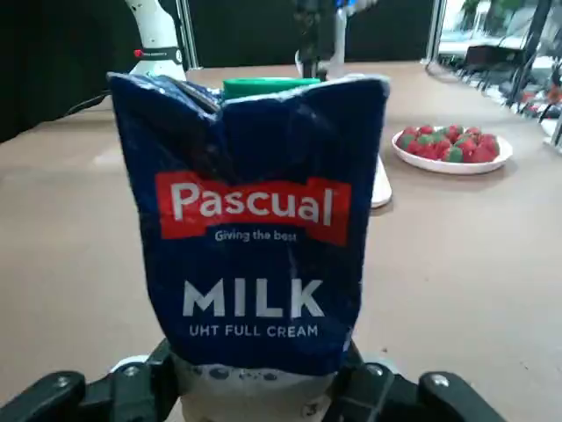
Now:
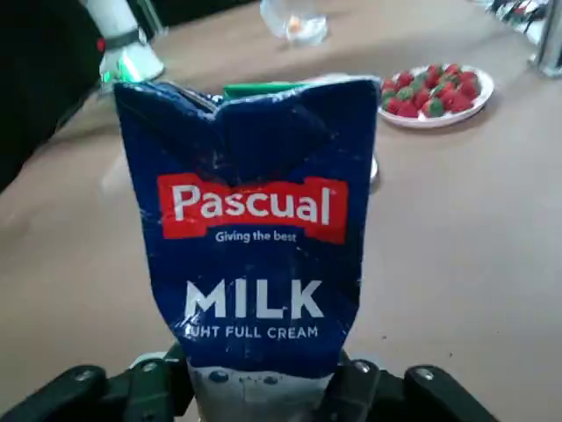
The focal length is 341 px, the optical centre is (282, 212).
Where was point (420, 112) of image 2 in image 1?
[439, 157]
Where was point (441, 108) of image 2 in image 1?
[461, 156]
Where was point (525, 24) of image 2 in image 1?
[538, 118]
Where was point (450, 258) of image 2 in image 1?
[467, 284]
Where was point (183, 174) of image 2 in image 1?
moved
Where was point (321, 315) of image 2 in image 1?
moved
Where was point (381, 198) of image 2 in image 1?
[391, 221]
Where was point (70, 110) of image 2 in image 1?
[87, 101]
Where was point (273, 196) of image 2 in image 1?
moved
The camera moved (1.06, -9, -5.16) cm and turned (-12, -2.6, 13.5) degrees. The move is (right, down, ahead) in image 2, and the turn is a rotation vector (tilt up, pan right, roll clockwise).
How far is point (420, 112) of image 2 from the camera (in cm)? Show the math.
Match in image 1: (439, 157)
Lens distortion: small
Without the rotation = (439, 157) rotated by (12, 2.6, -13.5) degrees = (442, 37)
Parallax in y = 37 - 112 = -75 px
Pixels from centre = 37 - 212 = -175 px
Depth = (focal length * move down - pixels from centre * move ahead) / parallax = (341 * (-9) - (-175) * (-5.16)) / (-75) = (-3069 - 903) / (-75) = -3972 / (-75) = 53.0 cm
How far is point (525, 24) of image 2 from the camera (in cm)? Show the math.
Match in image 1: (538, 118)
Lens distortion: small
Without the rotation = (538, 118) rotated by (12, 2.6, -13.5) degrees = (550, -40)
Parallax in y = -40 - 24 = -64 px
Pixels from centre = -40 - 212 = -252 px
Depth = (focal length * move down - pixels from centre * move ahead) / parallax = (341 * (-9) - (-252) * (-5.16)) / (-64) = (-3069 - 1300.32) / (-64) = -4369.32 / (-64) = 68.3 cm
